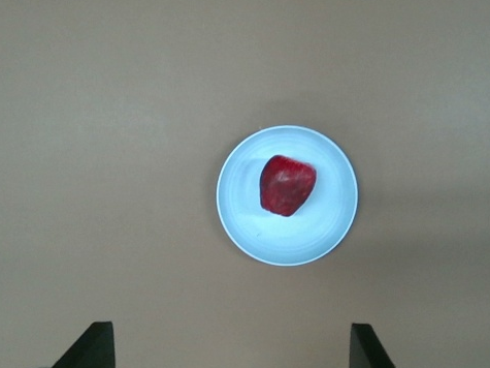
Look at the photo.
How far is the apple @ (x=287, y=184) displaced sideways from the gripper fingers?
A. 2 inches left
B. 2 inches right
Answer:
B
Along the tool's pointing axis, how far past the tip is the apple @ (x=287, y=184)?
A. 9 inches
B. 14 inches
Answer:
B
